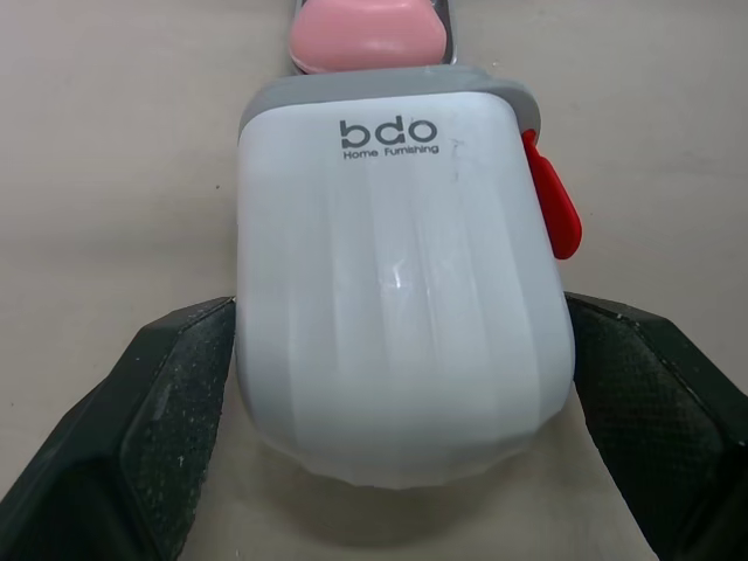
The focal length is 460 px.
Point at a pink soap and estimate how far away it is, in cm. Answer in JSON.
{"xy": [368, 32], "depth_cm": 13.1}
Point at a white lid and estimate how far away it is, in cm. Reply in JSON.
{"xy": [397, 292], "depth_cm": 7.9}
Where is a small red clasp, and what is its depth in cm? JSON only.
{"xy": [553, 203], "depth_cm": 10.4}
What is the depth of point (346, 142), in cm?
9.4
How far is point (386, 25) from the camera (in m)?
0.131
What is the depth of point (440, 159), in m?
0.091
